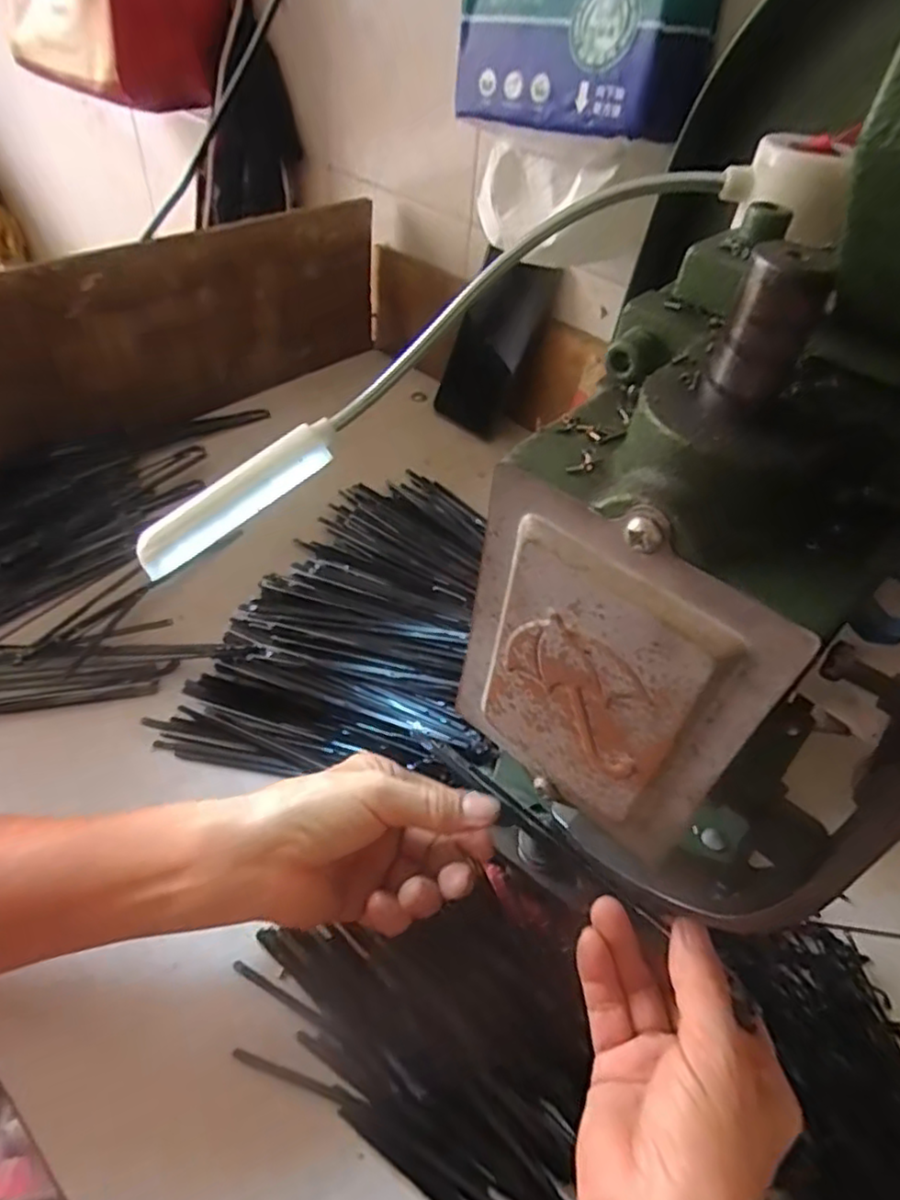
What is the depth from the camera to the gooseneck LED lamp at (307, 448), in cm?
25.4
